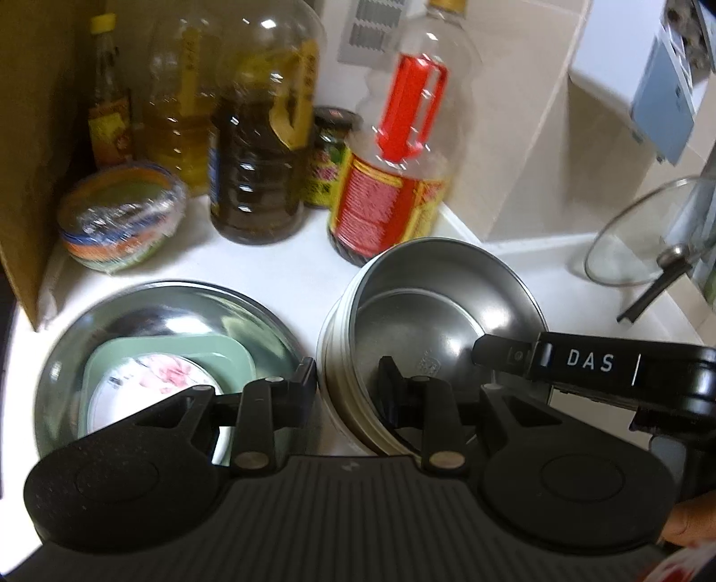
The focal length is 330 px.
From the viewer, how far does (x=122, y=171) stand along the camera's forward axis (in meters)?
0.301

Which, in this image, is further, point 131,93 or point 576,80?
point 131,93

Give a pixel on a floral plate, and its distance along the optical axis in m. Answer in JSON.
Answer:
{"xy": [148, 385], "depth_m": 0.205}

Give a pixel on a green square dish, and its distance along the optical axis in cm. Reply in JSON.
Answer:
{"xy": [224, 354], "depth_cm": 24.1}

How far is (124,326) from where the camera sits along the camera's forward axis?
223 millimetres

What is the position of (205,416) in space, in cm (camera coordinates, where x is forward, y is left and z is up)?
(7.9, 3.9, -3.5)

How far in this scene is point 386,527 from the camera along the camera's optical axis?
0.043m

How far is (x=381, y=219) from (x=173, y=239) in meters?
0.228

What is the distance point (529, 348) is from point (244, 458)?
5.34 inches

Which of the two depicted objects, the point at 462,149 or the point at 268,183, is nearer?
the point at 268,183

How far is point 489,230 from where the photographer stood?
33.8cm

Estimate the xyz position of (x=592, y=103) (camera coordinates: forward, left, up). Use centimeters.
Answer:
(24.4, -25.8, 19.2)

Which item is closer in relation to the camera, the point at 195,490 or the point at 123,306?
the point at 195,490

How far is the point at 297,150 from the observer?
0.301m

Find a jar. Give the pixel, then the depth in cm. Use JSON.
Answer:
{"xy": [331, 157], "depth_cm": 37.3}

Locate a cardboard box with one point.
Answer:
(36,134)

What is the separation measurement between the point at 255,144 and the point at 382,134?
0.116 m

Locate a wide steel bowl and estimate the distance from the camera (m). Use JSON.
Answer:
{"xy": [170, 314], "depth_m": 0.242}

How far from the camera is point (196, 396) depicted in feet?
0.281

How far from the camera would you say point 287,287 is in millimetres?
325

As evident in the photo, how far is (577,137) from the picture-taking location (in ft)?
0.905

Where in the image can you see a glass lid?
(645,233)

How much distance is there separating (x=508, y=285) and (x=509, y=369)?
0.047m
